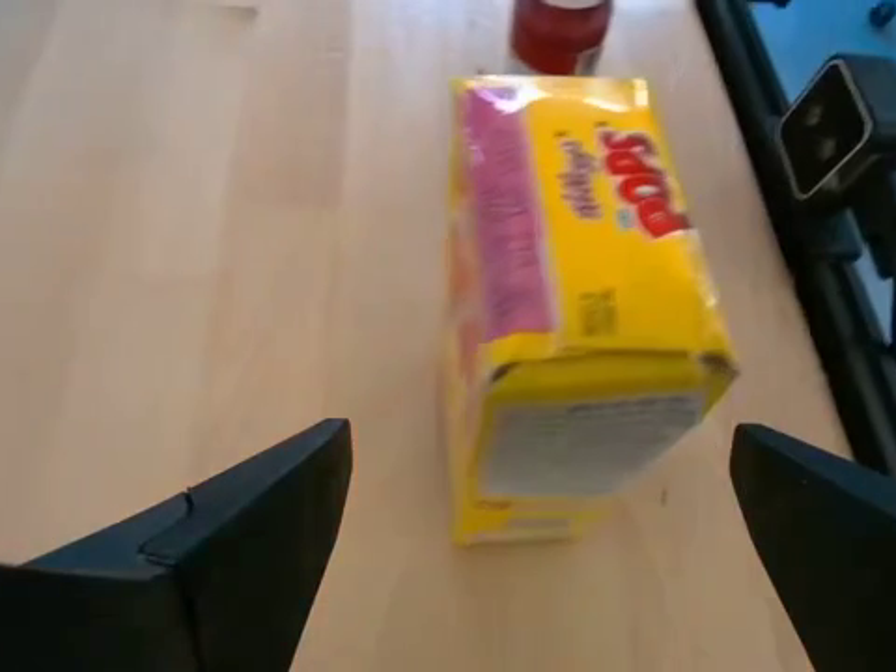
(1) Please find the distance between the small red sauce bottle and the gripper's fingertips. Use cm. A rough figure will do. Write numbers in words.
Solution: fifteen centimetres
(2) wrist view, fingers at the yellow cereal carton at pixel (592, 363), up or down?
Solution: up
